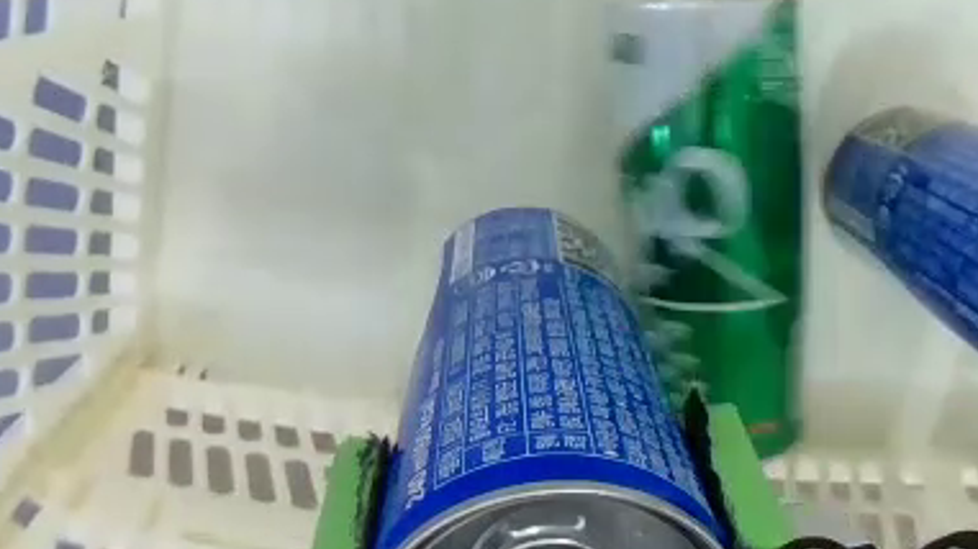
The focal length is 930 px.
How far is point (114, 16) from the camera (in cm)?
23.1
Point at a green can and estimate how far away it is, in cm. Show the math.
Location: (707, 47)
Edges: (631, 217), (800, 213)
Apparent span = sqrt((800 - 631)^2 + (217 - 213)^2) = 169 px
Physical span: about 4.2 cm
Depth = focal length * physical span / apparent span = 930 * 4.2 / 169 = 23.1 cm
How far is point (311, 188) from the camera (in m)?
0.279
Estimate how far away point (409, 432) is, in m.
0.130
